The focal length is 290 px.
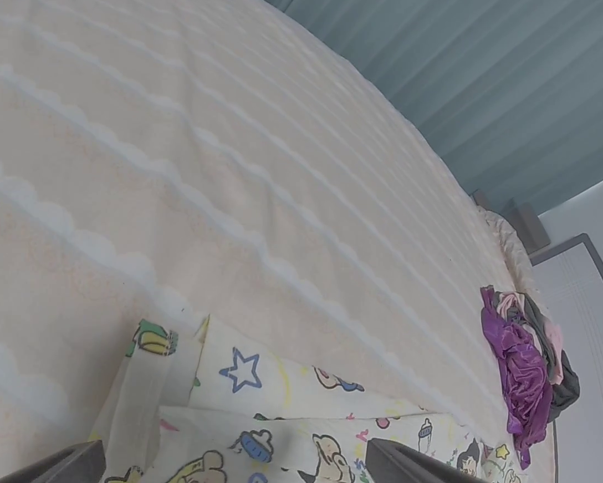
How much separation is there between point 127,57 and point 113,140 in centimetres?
14.4

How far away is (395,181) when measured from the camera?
54.8 cm

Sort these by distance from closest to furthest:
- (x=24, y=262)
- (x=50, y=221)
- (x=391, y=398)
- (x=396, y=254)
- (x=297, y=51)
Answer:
(x=24, y=262), (x=50, y=221), (x=391, y=398), (x=396, y=254), (x=297, y=51)

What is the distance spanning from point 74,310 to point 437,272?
0.49m

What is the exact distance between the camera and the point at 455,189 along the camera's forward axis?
1052 mm

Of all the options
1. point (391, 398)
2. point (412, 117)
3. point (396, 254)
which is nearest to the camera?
point (391, 398)

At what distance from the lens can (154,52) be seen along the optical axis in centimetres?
28.1

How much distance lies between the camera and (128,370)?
106mm

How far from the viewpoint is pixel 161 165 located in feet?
0.64

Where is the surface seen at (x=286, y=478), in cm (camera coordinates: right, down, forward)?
(-0.2, 12.4, 12.3)

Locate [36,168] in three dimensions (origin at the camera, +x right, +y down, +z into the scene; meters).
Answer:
(-0.153, -0.054, 0.129)

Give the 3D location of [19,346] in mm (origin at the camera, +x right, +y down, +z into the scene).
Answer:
(-120, 40, 80)

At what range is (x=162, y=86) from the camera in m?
0.25

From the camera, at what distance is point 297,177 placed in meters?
0.31

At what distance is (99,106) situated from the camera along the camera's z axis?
0.616 ft

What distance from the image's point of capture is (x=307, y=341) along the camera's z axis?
19.9 centimetres

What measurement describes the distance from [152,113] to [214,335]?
0.639ft

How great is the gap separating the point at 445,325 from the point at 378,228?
0.17 meters

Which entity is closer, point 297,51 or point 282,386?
point 282,386

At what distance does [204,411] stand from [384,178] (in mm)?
474

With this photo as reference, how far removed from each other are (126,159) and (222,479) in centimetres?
20.5

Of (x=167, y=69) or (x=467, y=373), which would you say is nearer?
(x=167, y=69)

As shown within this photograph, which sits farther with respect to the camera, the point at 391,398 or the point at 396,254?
the point at 396,254
